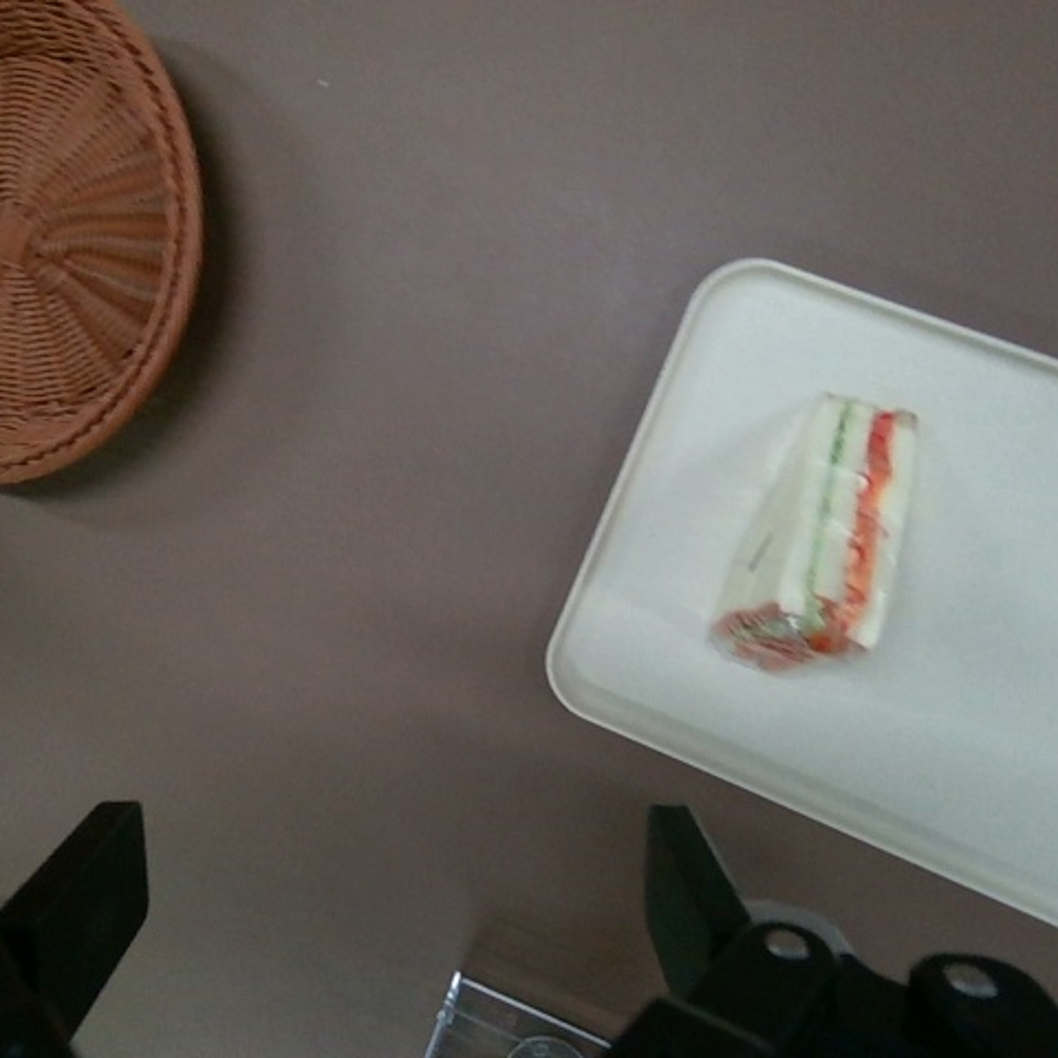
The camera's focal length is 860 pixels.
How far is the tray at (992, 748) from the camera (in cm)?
44.4
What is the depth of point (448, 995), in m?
0.536
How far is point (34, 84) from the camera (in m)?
0.510
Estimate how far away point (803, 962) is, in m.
0.099
